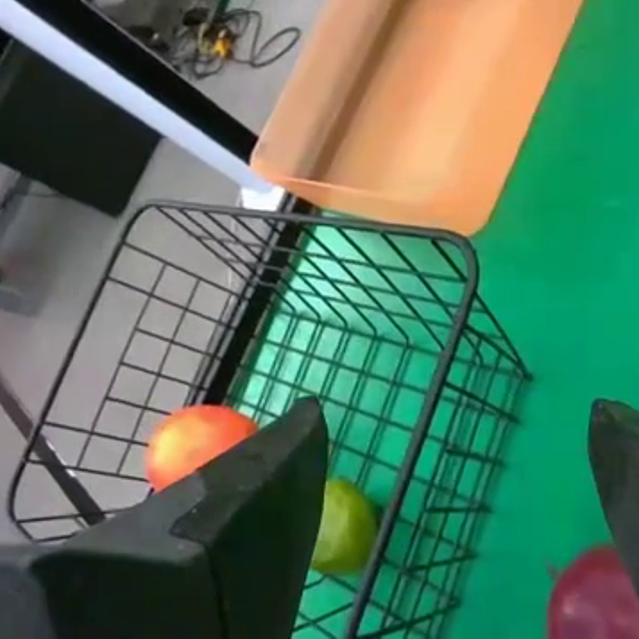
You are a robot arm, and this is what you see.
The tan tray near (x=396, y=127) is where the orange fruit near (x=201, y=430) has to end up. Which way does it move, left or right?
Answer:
Right.
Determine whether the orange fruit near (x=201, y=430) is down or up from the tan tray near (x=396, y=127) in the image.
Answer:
Down.
